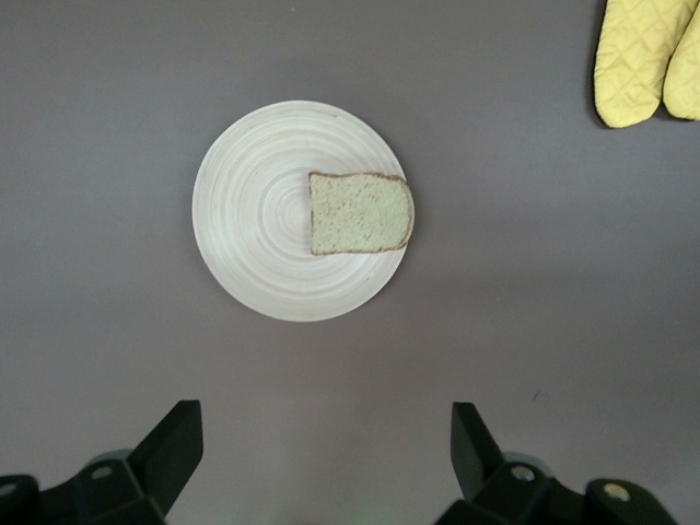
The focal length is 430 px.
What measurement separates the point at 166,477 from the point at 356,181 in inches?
19.15

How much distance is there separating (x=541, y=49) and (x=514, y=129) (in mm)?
112

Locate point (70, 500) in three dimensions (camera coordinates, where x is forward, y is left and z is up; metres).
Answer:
(0.100, 0.067, -0.055)

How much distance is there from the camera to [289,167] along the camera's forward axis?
0.593 m

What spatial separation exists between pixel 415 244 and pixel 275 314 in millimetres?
230

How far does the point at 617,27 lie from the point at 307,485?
0.820 meters

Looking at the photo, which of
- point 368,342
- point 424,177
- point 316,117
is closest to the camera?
point 316,117

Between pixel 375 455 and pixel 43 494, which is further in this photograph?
pixel 375 455

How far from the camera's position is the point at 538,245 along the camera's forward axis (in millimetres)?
635

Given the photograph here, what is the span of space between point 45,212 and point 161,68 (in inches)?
10.56

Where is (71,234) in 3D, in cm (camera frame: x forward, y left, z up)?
(61.6, 41.3, 4.8)

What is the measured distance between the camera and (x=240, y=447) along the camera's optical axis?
0.685 meters

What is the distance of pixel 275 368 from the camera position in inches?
26.09

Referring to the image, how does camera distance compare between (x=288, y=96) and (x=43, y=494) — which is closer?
(x=43, y=494)

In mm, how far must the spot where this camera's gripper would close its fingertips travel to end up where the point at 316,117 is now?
478

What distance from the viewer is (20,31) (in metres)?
0.564

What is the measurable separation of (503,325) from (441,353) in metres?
0.106

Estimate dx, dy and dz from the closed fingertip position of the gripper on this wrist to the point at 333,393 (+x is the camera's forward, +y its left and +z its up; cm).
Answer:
(50.8, 2.2, -13.7)

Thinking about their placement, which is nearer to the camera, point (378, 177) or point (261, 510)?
point (378, 177)

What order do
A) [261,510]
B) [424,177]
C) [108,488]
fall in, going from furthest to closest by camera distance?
[261,510], [424,177], [108,488]

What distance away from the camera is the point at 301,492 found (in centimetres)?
70.2

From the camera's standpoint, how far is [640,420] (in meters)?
0.692

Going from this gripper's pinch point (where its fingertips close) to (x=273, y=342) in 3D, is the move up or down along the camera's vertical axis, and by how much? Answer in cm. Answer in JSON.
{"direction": "down", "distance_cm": 5.5}

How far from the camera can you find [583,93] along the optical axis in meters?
0.596

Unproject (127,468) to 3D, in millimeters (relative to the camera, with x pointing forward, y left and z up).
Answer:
(112, 60, -53)

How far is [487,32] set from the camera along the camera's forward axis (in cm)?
57.9

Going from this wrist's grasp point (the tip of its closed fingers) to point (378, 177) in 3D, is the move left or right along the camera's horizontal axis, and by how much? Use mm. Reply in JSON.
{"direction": "right", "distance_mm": 44}
